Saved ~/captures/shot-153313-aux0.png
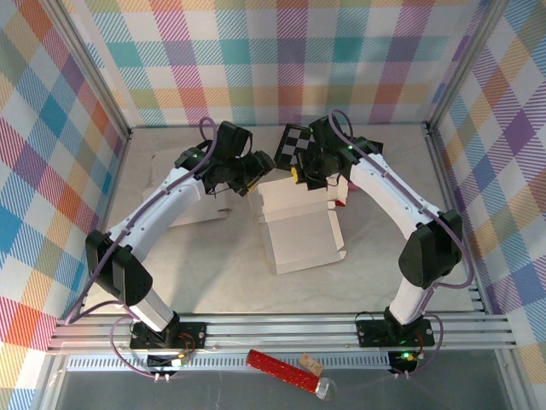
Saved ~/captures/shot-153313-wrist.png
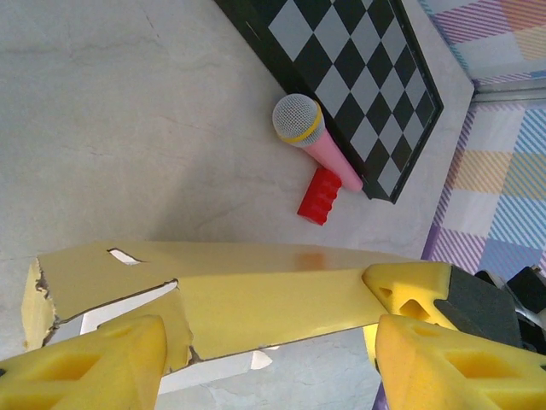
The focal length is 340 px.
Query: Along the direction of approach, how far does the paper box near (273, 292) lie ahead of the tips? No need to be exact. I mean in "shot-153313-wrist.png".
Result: around 0.03 m
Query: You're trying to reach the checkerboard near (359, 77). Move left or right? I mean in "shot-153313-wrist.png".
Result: right
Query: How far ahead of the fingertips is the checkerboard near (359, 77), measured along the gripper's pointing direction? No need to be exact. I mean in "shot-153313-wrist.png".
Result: around 0.34 m
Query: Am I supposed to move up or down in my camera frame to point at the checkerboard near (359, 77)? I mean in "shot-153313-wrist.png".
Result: up
